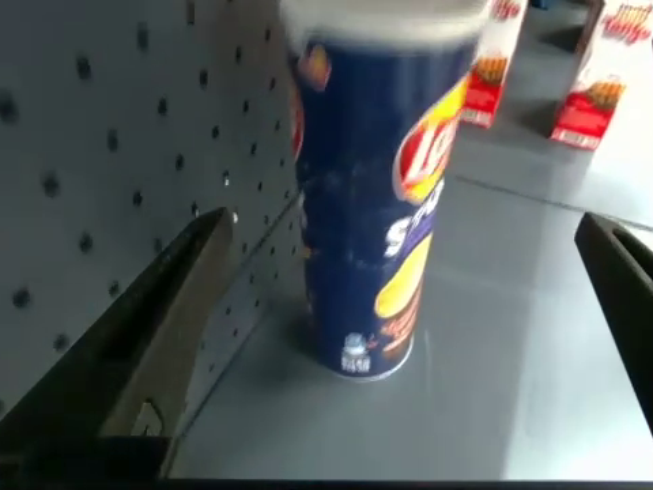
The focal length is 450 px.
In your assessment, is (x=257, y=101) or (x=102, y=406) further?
(x=257, y=101)

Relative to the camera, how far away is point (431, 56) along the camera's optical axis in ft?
0.43

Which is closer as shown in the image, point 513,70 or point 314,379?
point 314,379

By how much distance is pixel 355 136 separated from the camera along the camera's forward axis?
150 mm

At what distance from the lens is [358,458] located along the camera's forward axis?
0.756 feet

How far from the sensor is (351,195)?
16.8 centimetres

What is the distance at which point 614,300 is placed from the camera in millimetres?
98

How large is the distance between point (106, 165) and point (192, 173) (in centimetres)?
4.7

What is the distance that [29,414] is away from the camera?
0.07m

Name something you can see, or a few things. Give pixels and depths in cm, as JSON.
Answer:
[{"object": "can", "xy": [376, 204], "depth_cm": 16.9}]

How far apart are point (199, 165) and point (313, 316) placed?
0.10 meters

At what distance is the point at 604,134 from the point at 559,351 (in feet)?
0.87

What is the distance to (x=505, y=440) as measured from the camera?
0.23 metres

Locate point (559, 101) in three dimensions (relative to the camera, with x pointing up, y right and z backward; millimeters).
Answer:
(165, 268, -486)

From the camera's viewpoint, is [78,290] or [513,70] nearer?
[78,290]

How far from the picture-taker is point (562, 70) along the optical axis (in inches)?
21.22

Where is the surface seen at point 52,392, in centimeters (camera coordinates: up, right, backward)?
(-2.3, -4.3, -7.3)
